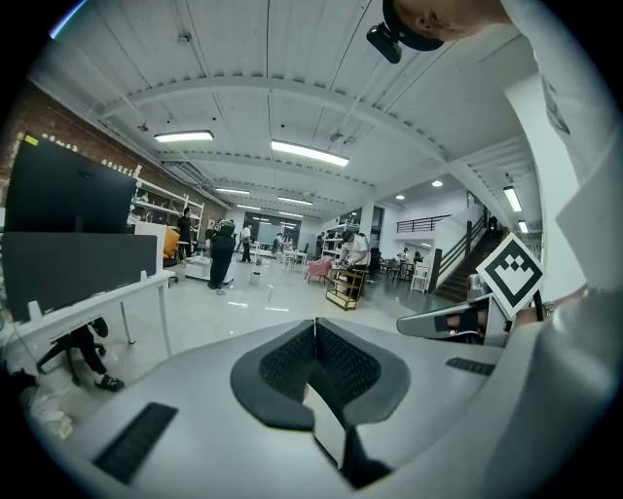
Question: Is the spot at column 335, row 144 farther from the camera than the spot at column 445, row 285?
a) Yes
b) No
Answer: b

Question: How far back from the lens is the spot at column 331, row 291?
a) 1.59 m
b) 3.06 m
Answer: b

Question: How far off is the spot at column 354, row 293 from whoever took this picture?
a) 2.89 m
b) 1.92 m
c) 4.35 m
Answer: a

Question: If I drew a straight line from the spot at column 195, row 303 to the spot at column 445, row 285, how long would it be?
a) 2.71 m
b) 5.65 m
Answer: b

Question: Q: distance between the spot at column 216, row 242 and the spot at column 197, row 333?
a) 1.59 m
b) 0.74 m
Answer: a

